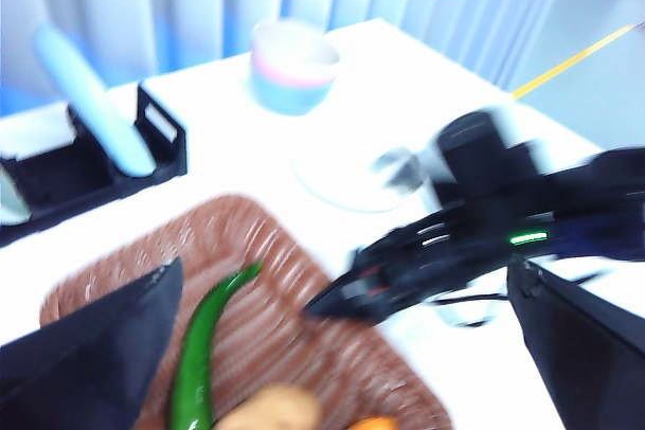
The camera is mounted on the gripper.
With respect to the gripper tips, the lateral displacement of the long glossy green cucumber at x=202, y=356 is 24 millimetres to the left.
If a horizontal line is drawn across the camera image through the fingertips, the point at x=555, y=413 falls below it.
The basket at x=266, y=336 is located 47 millimetres from the end effector's fingertips.
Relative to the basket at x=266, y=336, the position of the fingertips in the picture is higher.
